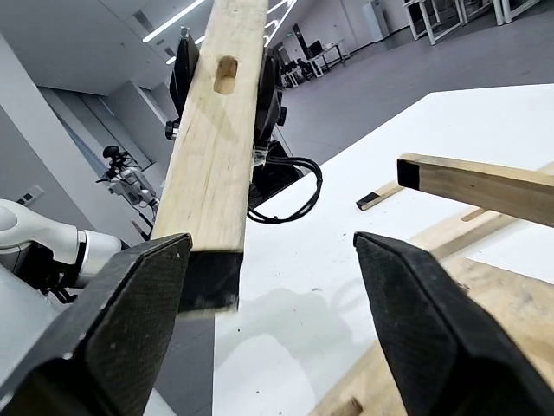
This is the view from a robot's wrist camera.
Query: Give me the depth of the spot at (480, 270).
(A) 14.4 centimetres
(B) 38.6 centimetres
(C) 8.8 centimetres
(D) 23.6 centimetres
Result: (D)
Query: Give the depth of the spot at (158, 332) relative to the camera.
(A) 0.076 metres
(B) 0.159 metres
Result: (A)
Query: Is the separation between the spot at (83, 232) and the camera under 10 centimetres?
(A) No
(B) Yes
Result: (A)
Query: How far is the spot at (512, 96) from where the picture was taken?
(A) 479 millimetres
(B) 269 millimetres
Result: (A)
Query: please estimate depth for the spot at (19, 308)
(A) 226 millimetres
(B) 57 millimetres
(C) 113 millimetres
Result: (A)
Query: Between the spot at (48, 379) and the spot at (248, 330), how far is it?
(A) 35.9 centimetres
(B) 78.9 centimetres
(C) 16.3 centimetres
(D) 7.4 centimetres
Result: (A)
